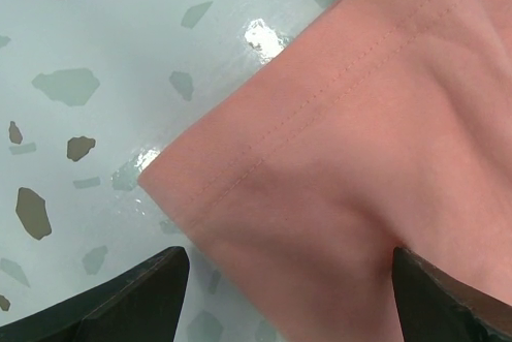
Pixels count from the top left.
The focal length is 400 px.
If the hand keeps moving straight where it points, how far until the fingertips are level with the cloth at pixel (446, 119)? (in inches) 1.5
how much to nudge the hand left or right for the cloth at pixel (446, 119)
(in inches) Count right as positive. 2.3
